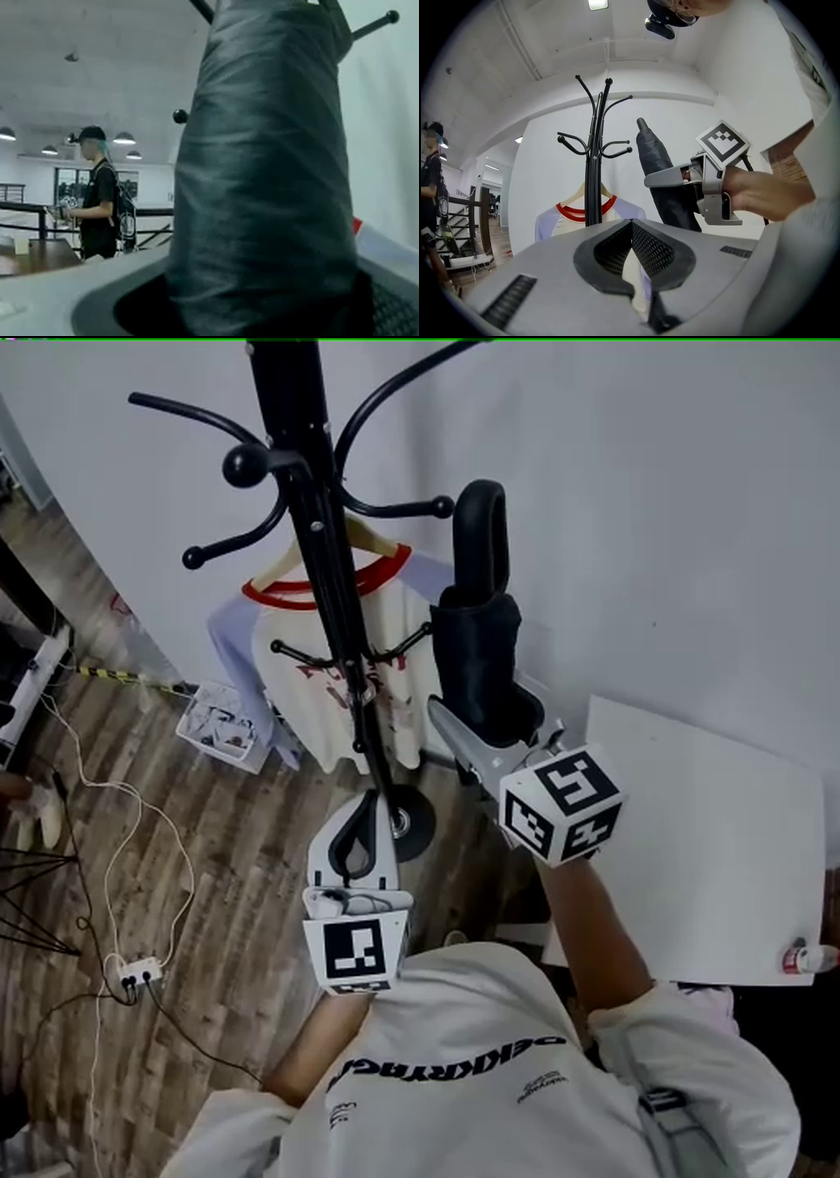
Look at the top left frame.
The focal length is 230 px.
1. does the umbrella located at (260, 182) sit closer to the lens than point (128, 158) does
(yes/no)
yes
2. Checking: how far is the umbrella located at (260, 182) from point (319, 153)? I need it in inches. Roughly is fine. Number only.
1
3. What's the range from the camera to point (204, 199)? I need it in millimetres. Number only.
77
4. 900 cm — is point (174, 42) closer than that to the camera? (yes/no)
yes
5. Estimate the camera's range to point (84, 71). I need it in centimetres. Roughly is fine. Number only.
420
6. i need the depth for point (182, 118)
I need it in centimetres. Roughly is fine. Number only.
34
